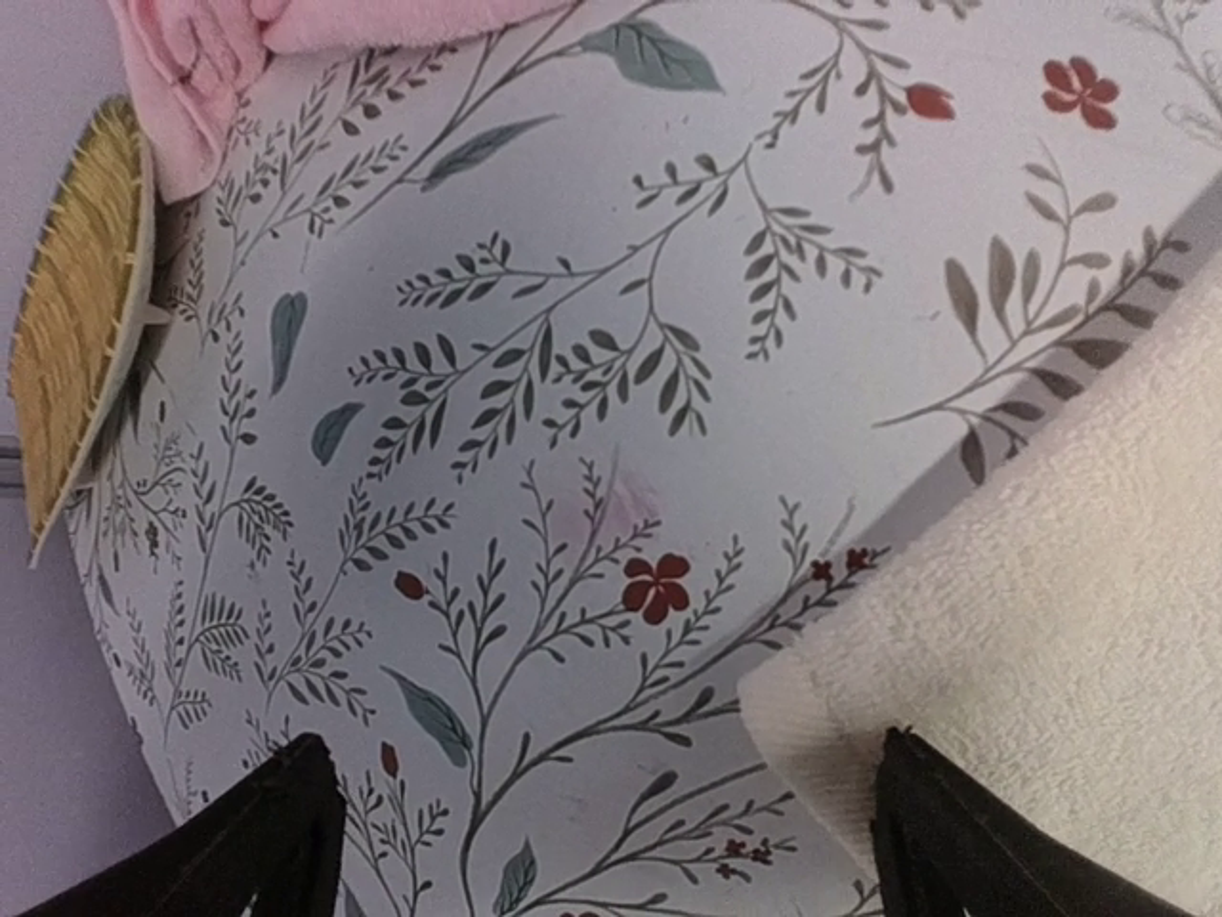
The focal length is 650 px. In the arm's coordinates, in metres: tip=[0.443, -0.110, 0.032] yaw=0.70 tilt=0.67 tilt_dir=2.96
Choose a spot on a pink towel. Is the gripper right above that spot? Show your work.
Pink towel: at (193, 52)
Where the gripper would land: (674, 720)
Gap right in the picture ≈ -0.159 m
Gap up in the picture ≈ 0.198 m
Picture right, in the arm's axes = (cos(yaw), sin(yaw)) = (cos(0.70), sin(0.70)) = (0.765, 0.644)
Picture up, in the arm's axes = (-sin(yaw), cos(yaw)) = (-0.644, 0.765)
Move = gap right × picture right + gap up × picture up = -0.159 × (0.765, 0.644) + 0.198 × (-0.644, 0.765) = (-0.249, 0.049) m
Goal = tip + move = (0.443, -0.110) + (-0.249, 0.049) = (0.194, -0.061) m
Distance to move = √((-0.249)² + 0.049²) = 0.254 m
Lined up (within 0.02 m)? 0.254 ≥ 0.02, so no
